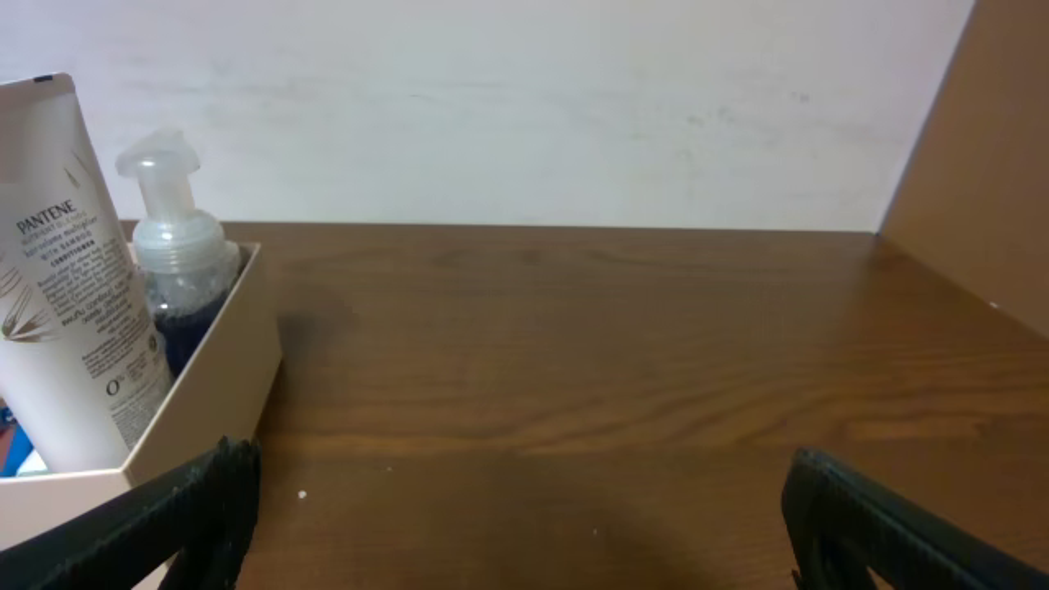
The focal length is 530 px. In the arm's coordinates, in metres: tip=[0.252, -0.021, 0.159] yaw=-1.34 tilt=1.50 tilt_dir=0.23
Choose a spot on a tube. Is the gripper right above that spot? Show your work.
Tube: pixel (86, 376)
Going straight down, the gripper lands: below the image
Error right in the image ~ -0.156 m
Error up in the image ~ 0.084 m
Image right, in the arm's axes = (cos(yaw), sin(yaw)) = (cos(-1.34), sin(-1.34)) = (0.229, -0.973)
Image up, in the arm's axes = (-sin(yaw), cos(yaw)) = (0.973, 0.229)
Move = error right * image right + error up * image up = -0.156 * (0.229, -0.973) + 0.084 * (0.973, 0.229) = (0.046, 0.171) m
New position = tip + move = (0.252, -0.021) + (0.046, 0.171) = (0.298, 0.150) m
Length of the move = sqrt(0.046**2 + 0.171**2) = 0.177 m
Lined up (within 0.02 m)? 0.177 >= 0.02, so no
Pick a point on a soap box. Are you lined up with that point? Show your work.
Soap box: pixel (208, 410)
Going straight down, the gripper lands: below the image
Error right in the image ~ -0.150 m
Error up in the image ~ 0.129 m
Image right, in the arm's axes = (cos(yaw), sin(yaw)) = (cos(-1.34), sin(-1.34)) = (0.229, -0.973)
Image up, in the arm's axes = (-sin(yaw), cos(yaw)) = (0.973, 0.229)
Move = error right * image right + error up * image up = -0.150 * (0.229, -0.973) + 0.129 * (0.973, 0.229) = (0.091, 0.175) m
New position = tip + move = (0.252, -0.021) + (0.091, 0.175) = (0.343, 0.154) m
Length of the move = sqrt(0.091**2 + 0.175**2) = 0.197 m
Lined up (within 0.02 m)? 0.197 >= 0.02, so no
